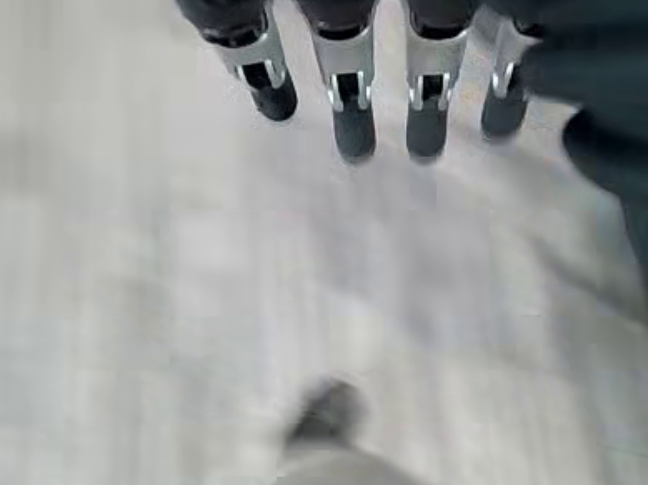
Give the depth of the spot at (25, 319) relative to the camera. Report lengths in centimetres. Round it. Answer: 52 centimetres
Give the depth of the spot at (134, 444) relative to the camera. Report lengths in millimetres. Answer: 503 millimetres
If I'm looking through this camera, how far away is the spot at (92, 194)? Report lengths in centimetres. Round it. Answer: 55 centimetres
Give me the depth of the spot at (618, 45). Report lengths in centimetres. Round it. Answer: 6 centimetres
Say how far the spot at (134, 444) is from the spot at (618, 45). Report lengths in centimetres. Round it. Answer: 53 centimetres
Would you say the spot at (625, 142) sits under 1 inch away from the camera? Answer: No
